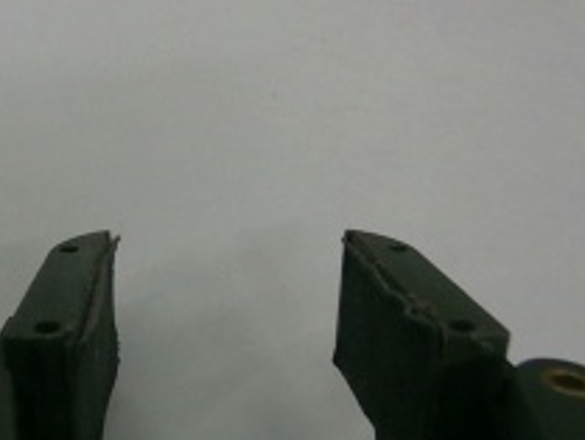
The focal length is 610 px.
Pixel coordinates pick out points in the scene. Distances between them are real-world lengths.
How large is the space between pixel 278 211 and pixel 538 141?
94 millimetres

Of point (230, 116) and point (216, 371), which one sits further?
point (230, 116)

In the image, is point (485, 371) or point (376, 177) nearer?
point (485, 371)

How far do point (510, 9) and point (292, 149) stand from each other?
0.384 feet

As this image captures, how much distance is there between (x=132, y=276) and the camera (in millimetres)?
120

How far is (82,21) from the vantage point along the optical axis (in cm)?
14.6

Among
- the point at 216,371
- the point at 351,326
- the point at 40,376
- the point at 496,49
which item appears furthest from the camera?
the point at 496,49

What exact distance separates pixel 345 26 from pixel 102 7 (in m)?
0.071

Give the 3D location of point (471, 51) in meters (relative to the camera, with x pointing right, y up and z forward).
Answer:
(0.054, 0.052, 0.203)

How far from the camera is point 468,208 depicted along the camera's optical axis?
16.9 centimetres

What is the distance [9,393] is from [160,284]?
60mm

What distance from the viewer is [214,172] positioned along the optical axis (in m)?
0.140

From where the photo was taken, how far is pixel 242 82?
15.6 cm

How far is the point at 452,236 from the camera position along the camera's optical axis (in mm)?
161

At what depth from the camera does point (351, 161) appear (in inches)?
6.32

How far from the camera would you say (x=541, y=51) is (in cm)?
21.9

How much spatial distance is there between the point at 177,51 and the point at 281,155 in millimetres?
37

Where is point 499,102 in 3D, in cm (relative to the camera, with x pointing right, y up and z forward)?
(6.1, 3.5, 19.8)

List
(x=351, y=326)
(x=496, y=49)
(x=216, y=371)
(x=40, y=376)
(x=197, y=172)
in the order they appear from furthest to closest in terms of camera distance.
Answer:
(x=496, y=49) → (x=197, y=172) → (x=216, y=371) → (x=351, y=326) → (x=40, y=376)

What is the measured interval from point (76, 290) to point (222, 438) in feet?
0.165

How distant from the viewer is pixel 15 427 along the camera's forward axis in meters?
0.057

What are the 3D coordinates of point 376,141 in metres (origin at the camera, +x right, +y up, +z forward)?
(0.021, 0.021, 0.168)

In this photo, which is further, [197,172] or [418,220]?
[418,220]
